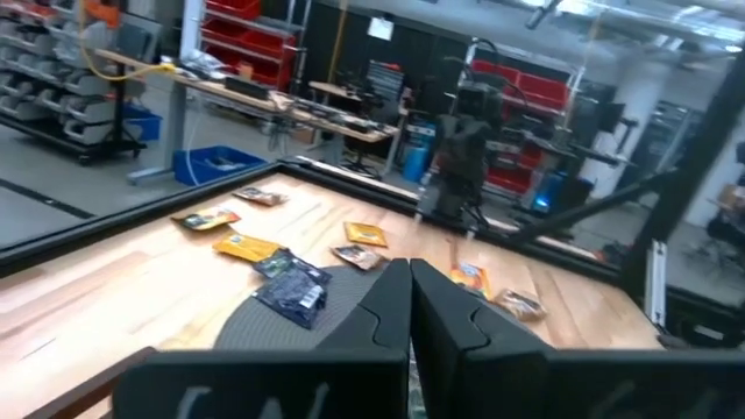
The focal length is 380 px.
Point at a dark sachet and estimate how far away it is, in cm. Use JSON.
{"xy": [291, 295], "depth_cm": 38.8}
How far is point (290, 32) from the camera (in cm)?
494.9
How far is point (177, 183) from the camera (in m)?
2.91
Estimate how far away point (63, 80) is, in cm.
265.2
